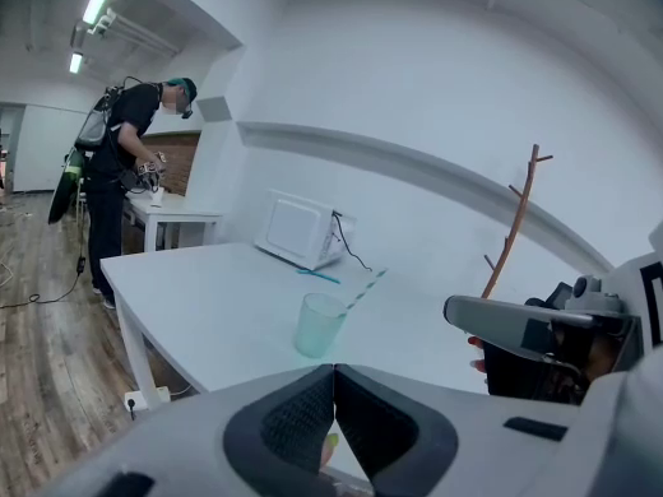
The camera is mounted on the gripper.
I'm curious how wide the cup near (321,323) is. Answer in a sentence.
From the image, the width of the cup near (321,323) is estimated at 2.6 inches.
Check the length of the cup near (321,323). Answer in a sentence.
The longest measurement of the cup near (321,323) is around 4.5 inches.
